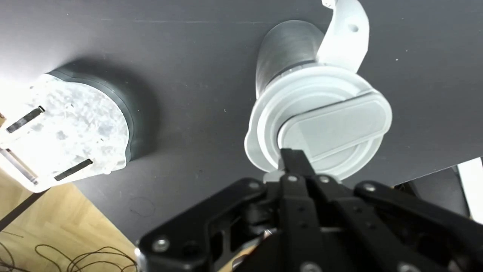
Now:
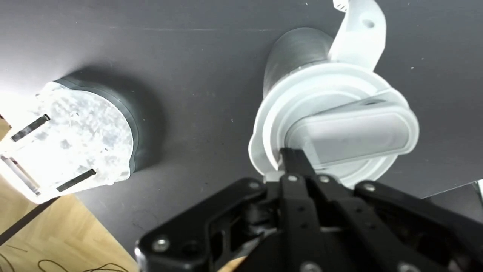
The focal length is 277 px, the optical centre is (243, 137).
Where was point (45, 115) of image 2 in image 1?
[39, 106]
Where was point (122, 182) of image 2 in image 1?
[119, 171]
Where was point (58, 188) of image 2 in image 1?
[55, 177]
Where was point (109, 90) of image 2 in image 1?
[103, 81]
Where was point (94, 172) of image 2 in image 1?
[91, 162]
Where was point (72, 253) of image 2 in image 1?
[69, 237]
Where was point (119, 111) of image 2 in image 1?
[113, 102]
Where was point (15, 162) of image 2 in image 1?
[11, 153]
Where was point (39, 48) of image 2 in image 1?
[30, 40]
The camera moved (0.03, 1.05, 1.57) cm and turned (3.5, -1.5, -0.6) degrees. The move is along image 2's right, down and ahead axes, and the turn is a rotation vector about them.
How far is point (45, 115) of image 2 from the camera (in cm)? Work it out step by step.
In image 1: (39, 106)
Lens distortion: small
Without the rotation = (39, 106) rotated by (-3.5, 1.5, 0.6) degrees = (51, 121)
Parallax in x = 51 - 45 = 6 px, too small to triangulate
Estimated depth: about 43.2 cm
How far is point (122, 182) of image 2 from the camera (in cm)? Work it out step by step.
In image 1: (119, 171)
Lens distortion: small
Without the rotation = (119, 171) rotated by (-3.5, 1.5, 0.6) degrees = (126, 187)
Parallax in y = 187 - 182 = 5 px, too small to triangulate
Estimated depth: about 50.0 cm
